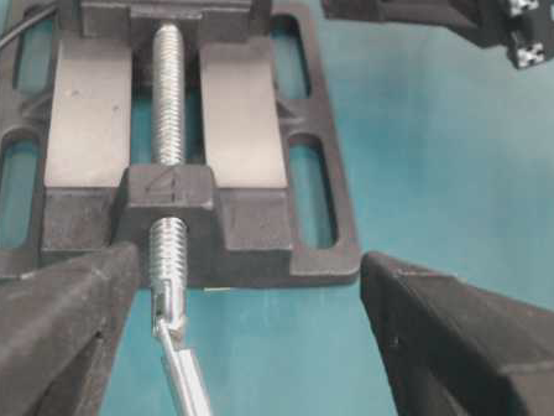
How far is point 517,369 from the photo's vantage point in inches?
3.85

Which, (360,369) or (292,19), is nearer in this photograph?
(360,369)

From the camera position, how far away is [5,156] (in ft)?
1.186

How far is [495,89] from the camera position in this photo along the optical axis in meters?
0.439

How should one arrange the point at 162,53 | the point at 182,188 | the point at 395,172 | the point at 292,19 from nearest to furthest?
the point at 182,188 < the point at 162,53 < the point at 395,172 < the point at 292,19

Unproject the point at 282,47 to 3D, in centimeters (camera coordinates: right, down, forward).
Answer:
(0.3, -8.9, 44.1)

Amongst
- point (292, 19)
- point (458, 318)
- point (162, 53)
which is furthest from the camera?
point (292, 19)

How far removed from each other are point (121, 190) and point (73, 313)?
7.38 inches

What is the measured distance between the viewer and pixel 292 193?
362 millimetres

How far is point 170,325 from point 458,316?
15.9 cm

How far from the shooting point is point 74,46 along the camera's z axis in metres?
0.374

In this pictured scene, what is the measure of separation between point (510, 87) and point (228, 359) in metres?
0.235

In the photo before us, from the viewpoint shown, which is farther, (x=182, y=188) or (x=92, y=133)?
(x=92, y=133)

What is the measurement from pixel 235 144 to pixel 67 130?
7.3cm

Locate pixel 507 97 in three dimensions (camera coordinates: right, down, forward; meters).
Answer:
(0.126, -0.060, 0.436)

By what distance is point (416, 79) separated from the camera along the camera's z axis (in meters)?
0.436

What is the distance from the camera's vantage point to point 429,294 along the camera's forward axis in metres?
0.129

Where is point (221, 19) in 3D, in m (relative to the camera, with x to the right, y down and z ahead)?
(-0.027, -0.091, 0.379)

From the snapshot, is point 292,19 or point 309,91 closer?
point 309,91

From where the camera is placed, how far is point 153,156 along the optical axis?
1.042 ft

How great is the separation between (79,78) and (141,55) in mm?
35

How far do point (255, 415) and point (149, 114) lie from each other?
6.40 inches

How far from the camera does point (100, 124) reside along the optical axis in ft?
1.122
